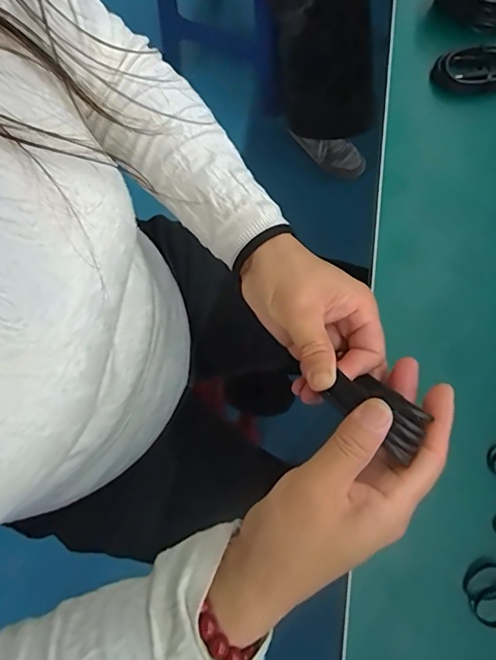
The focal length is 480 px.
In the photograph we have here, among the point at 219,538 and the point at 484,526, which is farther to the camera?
the point at 484,526

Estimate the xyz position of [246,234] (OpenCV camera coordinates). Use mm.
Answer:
(-1, -66, 319)

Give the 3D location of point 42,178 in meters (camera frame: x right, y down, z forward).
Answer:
(-0.094, -0.070, 0.215)

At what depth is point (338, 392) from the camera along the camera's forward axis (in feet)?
0.903

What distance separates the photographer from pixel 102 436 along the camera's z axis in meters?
0.350

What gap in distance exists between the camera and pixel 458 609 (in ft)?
1.090

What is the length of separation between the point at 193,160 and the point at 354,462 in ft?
0.742

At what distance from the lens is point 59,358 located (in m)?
0.225

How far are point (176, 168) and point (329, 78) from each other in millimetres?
703

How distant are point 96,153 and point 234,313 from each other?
327mm

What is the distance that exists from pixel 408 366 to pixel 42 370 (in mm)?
208

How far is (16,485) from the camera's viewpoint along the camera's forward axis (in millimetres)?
233

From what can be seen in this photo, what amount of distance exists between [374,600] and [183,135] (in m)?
0.344

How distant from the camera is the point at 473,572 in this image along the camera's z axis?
33.4 cm

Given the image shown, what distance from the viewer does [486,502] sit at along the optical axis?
34.1cm

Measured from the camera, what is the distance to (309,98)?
3.084 feet

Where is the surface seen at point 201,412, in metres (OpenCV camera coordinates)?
(-0.053, 0.094, 0.573)

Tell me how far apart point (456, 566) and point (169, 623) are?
197 millimetres

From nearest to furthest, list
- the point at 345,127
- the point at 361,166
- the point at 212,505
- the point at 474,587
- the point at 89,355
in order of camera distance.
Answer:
1. the point at 89,355
2. the point at 474,587
3. the point at 212,505
4. the point at 345,127
5. the point at 361,166

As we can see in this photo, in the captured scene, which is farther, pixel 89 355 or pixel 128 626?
pixel 128 626

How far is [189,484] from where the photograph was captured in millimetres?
484

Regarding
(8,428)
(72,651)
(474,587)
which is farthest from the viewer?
(474,587)

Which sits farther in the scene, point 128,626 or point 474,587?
point 474,587
